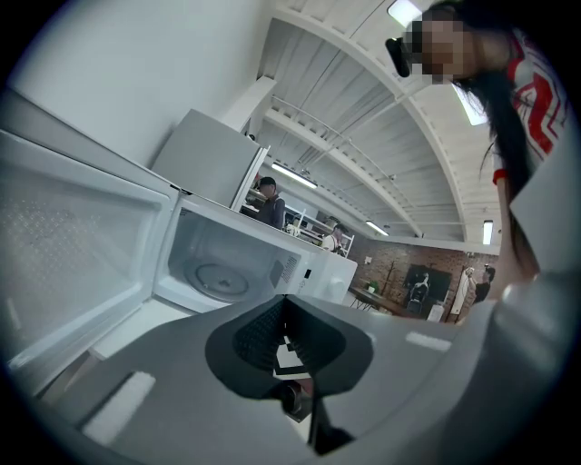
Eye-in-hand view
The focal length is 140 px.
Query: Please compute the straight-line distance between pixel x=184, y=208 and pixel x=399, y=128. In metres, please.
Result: They're about 2.26 m apart.
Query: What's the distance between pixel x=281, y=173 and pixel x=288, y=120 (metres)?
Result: 1.63 m or so.
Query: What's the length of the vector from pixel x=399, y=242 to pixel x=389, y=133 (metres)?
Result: Around 3.22 m, point to point.
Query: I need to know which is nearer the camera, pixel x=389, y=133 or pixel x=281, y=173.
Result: Pixel x=389, y=133 is nearer.
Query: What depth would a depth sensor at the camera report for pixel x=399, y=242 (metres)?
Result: About 3.39 m from the camera.
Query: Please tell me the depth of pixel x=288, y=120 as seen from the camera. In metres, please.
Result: About 1.82 m from the camera.
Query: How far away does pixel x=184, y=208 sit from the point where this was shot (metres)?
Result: The camera is 0.22 m from pixel x=184, y=208.
